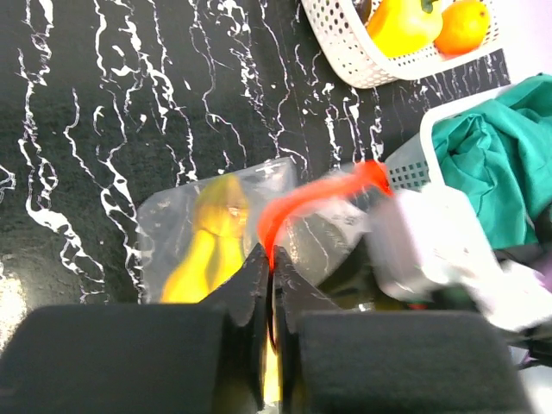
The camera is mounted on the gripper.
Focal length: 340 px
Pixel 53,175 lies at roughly 280 mm from the camera.
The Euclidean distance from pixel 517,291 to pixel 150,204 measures 283 mm.
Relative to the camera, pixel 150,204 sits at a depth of 314 mm.
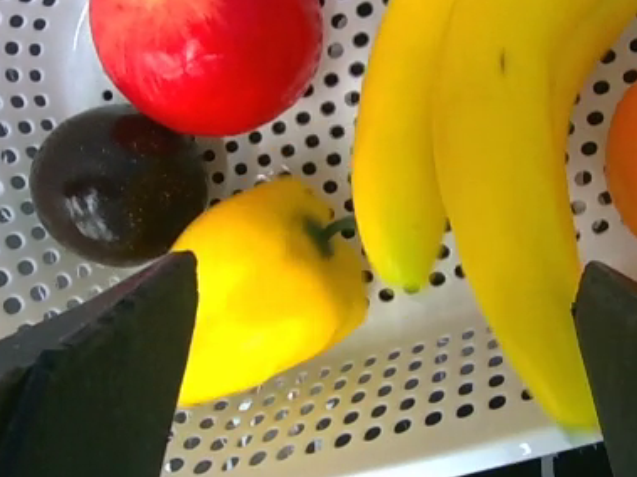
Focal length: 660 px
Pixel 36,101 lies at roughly 299 mm from the camera.
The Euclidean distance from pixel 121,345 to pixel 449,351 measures 177 mm.
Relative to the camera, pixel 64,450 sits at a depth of 96 mm.
